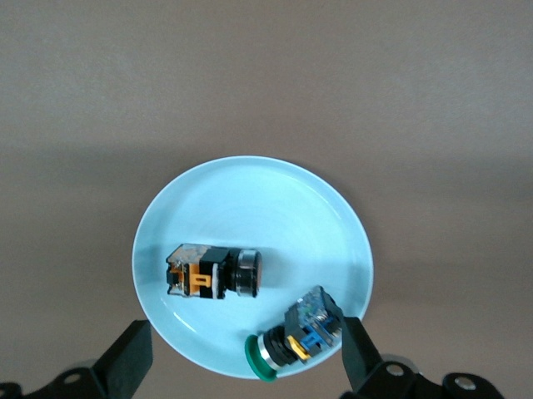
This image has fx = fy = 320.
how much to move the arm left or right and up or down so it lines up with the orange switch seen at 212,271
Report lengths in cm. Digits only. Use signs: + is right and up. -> -3.0, 0.8
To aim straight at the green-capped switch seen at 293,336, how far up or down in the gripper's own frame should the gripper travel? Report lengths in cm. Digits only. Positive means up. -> -4.3
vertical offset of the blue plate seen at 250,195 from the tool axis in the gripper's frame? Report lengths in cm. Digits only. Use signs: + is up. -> 6.0
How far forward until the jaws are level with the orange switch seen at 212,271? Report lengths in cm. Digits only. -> 6.5
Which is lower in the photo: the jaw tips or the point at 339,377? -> the point at 339,377
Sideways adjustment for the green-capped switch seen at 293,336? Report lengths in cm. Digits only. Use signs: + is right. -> 2.8
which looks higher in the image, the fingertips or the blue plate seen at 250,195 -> the blue plate seen at 250,195
